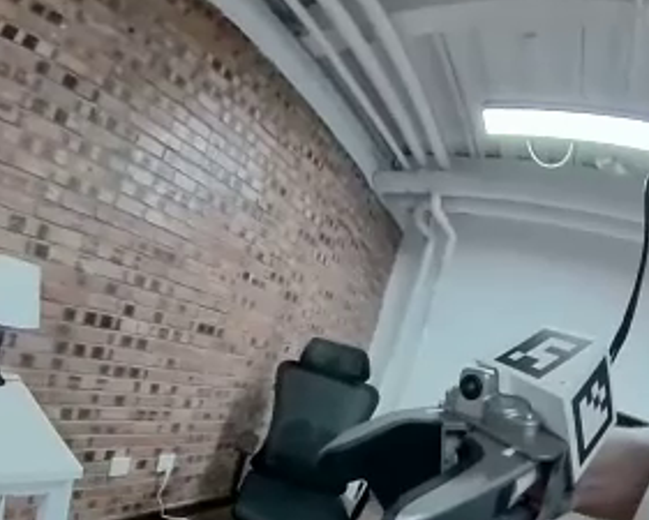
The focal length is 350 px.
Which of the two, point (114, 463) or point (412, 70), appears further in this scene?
point (412, 70)

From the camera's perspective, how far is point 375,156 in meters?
2.731

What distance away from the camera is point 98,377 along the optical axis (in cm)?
108.1

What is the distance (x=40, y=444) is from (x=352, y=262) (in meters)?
2.360

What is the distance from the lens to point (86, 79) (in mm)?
987

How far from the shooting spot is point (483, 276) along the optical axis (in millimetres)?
2876

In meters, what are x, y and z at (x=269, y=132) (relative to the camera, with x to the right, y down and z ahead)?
(-0.253, -0.634, 1.762)

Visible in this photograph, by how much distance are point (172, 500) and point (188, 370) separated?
31.14 inches

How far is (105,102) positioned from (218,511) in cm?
224.9

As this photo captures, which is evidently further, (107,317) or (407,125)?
(407,125)

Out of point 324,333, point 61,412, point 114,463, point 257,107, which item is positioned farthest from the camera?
point 324,333

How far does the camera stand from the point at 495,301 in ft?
9.089

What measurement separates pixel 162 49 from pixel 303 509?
2038 millimetres

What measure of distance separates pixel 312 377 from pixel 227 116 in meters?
1.299

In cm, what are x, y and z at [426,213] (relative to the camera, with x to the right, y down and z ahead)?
(81.1, -38.2, 294.9)

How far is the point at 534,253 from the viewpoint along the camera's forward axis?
2.746 meters

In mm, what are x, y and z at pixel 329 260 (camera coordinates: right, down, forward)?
(32, -2, 2406)

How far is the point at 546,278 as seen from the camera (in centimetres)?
264.6

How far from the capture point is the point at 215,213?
1.532 meters

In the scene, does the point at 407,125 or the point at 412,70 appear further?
the point at 407,125

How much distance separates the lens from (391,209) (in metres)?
3.137

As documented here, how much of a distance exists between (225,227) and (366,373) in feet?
3.295

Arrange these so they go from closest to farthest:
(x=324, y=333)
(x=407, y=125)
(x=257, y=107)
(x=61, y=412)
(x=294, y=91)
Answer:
(x=61, y=412) → (x=257, y=107) → (x=294, y=91) → (x=407, y=125) → (x=324, y=333)
